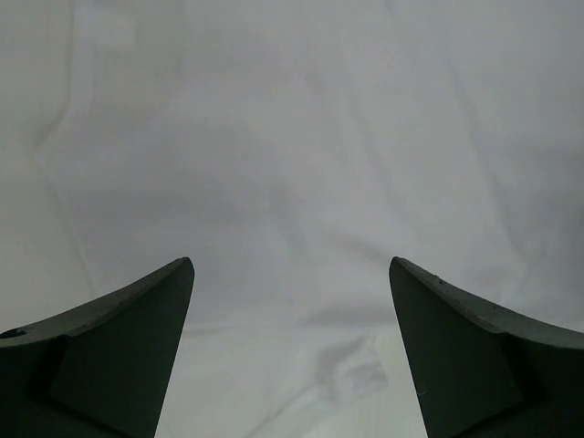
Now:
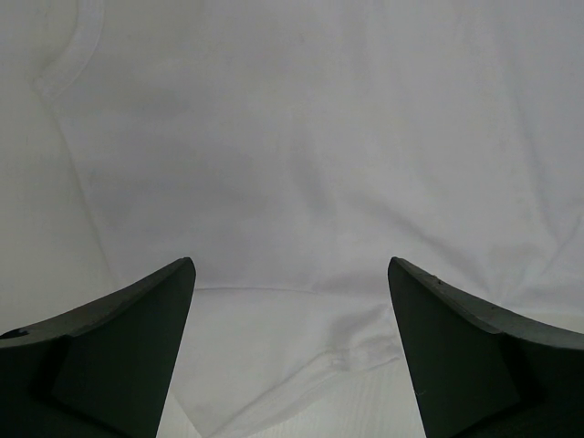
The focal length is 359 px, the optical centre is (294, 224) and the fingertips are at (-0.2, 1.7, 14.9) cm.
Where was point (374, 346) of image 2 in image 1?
[359, 375]
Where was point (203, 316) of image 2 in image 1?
[190, 359]
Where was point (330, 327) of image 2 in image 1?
[316, 359]
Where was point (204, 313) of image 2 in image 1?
[191, 356]
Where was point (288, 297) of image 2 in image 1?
[273, 332]
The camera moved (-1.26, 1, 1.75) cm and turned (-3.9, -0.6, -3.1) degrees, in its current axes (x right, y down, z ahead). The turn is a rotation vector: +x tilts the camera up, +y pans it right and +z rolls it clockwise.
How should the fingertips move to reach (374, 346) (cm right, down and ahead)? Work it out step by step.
In image 1: (359, 375)
Lens distortion: small
Without the rotation = (359, 375) rotated by (3.9, 0.6, 3.1) degrees = (354, 351)
Parallax in x = 354 - 374 = -20 px
Pixels from centre = 354 - 294 = 60 px
Depth = (focal length * move right - pixels from centre * move ahead) / parallax = (359 * (-1.26) - 60 * 1.75) / (-20) = (-452.34 - 105) / (-20) = -557.34 / (-20) = 27.9 cm
Right of the camera = (x - centre x) * depth / focal length = (374 - 294) * 27.9 / 359 = 6.2 cm
Down from the camera = (y - centre y) * depth / focal length = (346 - 224) * 27.9 / 359 = 9.5 cm
From the fingertips = (right, down, depth) - fingertips = (6.2, 9.5, 27.9) - (-0.2, 1.7, 14.9) = (6.4, 7.8, 13.0) cm
Between the fingers? no
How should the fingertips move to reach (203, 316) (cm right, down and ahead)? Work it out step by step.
In image 1: (190, 359)
Lens distortion: small, but the parallax is too slight for a reliable depth
Depth ~ 24.8 cm
Right of the camera = (x - centre x) * depth / focal length = (203 - 294) * 24.8 / 359 = -6.3 cm
Down from the camera = (y - centre y) * depth / focal length = (316 - 224) * 24.8 / 359 = 6.4 cm
From the fingertips = (right, down, depth) - fingertips = (-6.3, 6.4, 24.8) - (-0.2, 1.7, 14.9) = (-6.1, 4.7, 9.9) cm
Between the fingers? no
